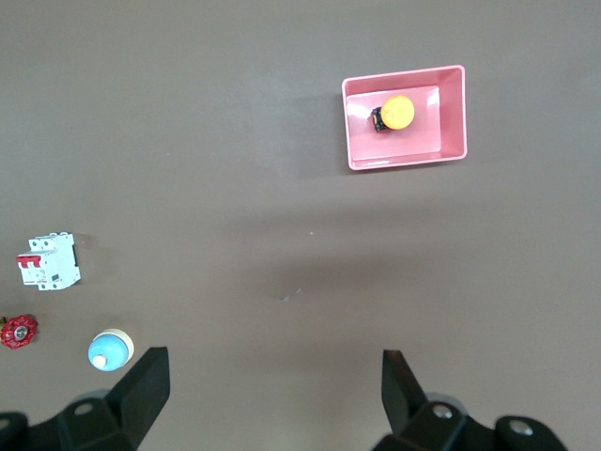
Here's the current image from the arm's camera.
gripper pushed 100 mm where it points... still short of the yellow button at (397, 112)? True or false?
True.
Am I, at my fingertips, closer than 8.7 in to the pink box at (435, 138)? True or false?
False.
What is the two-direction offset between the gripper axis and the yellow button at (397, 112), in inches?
Aligning the claw with the yellow button at (397, 112) in the tool frame takes 4.9 in to the right and 6.4 in up.
